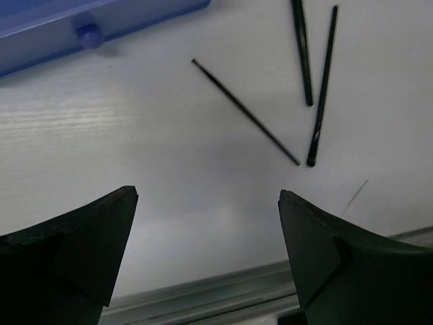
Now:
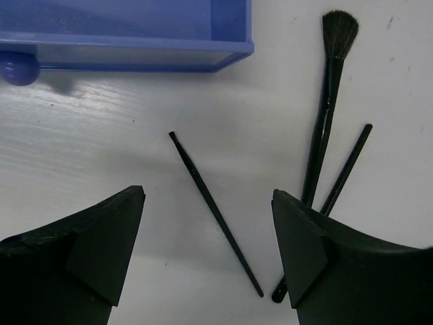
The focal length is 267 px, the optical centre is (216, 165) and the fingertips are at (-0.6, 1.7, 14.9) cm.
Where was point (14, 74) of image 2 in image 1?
[91, 41]
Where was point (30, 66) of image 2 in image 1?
[98, 33]
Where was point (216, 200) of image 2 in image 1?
[241, 100]
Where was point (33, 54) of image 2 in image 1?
[95, 24]
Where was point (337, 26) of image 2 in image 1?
out of view
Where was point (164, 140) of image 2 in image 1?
[190, 66]
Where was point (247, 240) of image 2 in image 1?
[274, 124]
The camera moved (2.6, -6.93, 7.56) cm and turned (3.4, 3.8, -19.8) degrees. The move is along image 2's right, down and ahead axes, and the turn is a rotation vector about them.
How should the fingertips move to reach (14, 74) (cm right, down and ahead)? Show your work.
Match in image 1: (91, 41)
Lens distortion: small
With the camera's turn undone = (91, 41) rotated by (-3.4, -3.8, 19.8) degrees = (121, 19)
Shift in x = 121 - 14 = 107 px
Pixels from centre = 121 - 216 = -95 px
Depth = (focal length × move right - pixels from centre × move ahead) / shift = (267 × 2.6 - (-95) × 7.56) / 107 = (694.2 - (-718.2)) / 107 = 1412.4 / 107 = 13.2 cm
Right of the camera ≈ -10.1 cm
Down from the camera ≈ -4.6 cm
Offset = (right, down, depth) - fingertips = (-10.1, -4.6, 13.2) - (-0.6, 1.7, 14.9) = (-9.5, -6.3, -1.7) cm
Would closing now pinch that exact spot? no
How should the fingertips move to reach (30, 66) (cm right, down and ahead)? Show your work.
Match in image 1: (98, 33)
Lens distortion: small
With the camera's turn undone = (98, 33) rotated by (-3.4, -3.8, 19.8) degrees = (130, 14)
Shift in x = 130 - 30 = 100 px
Pixels from centre = 130 - 216 = -86 px
Depth = (focal length × move right - pixels from centre × move ahead) / shift = (267 × 2.6 - (-86) × 7.56) / 100 = (694.2 - (-650.16)) / 100 = 1344.36 / 100 = 13.4 cm
Right of the camera ≈ -9.5 cm
Down from the camera ≈ -5.0 cm
Offset = (right, down, depth) - fingertips = (-9.5, -5.0, 13.4) - (-0.6, 1.7, 14.9) = (-8.9, -6.7, -1.5) cm
Would closing now pinch that exact spot? no
